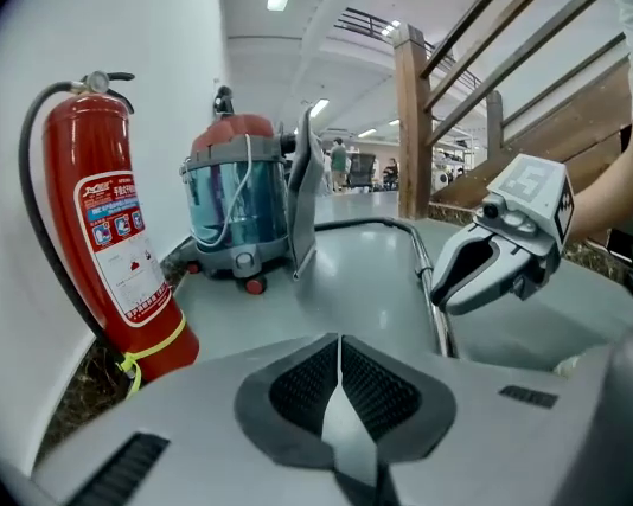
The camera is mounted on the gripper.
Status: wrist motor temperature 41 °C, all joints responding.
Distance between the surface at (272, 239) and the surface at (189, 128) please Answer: 82.6 cm.
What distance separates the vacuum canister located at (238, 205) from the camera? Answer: 43.5 cm.
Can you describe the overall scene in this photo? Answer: The view is of an indoor space with a smooth grey-green floor, a white wall on the left and wooden stair railings on the right. Various pieces of equipment stand or lie on the floor, and an arm reaches in from the right with a second gripper. People can be seen in the bright area further back.
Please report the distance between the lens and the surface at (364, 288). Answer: 43.6 cm.
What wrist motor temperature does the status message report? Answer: 41 °C
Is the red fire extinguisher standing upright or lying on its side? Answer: Standing upright
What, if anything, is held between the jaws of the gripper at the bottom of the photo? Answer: The gripper isn't holding any clear object.
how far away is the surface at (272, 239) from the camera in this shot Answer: 52.2 cm.
